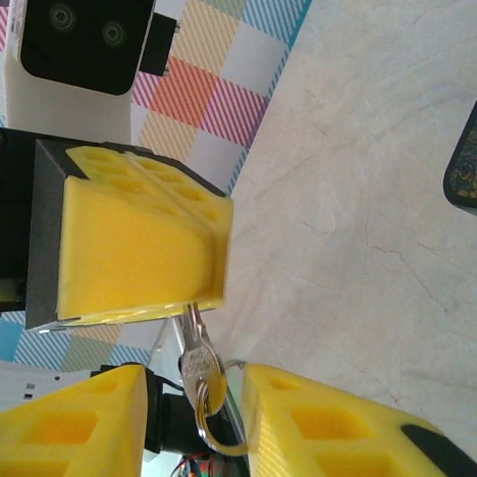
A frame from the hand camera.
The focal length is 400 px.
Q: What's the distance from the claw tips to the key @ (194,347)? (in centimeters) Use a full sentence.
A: Measured at the fingertips, my distance to the key @ (194,347) is 0.9 centimeters.
